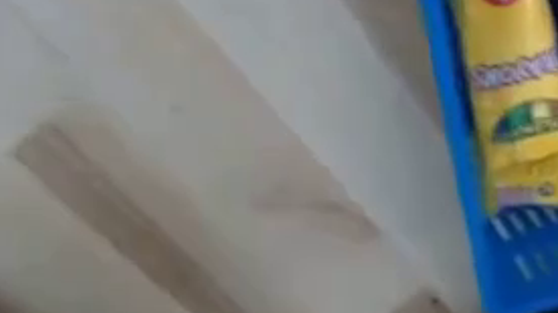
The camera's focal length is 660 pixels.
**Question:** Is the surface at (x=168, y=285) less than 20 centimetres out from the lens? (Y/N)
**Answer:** N

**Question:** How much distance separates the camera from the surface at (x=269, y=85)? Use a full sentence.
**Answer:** Looking through the camera, the surface at (x=269, y=85) is about 24.7 centimetres away.

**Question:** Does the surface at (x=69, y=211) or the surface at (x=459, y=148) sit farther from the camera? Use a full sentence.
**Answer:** Between the surface at (x=69, y=211) and the surface at (x=459, y=148), the more distant from the lens is the surface at (x=69, y=211).

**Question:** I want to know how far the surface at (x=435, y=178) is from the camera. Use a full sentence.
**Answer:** Relative to the camera, the surface at (x=435, y=178) sits at a depth of 26.3 centimetres.

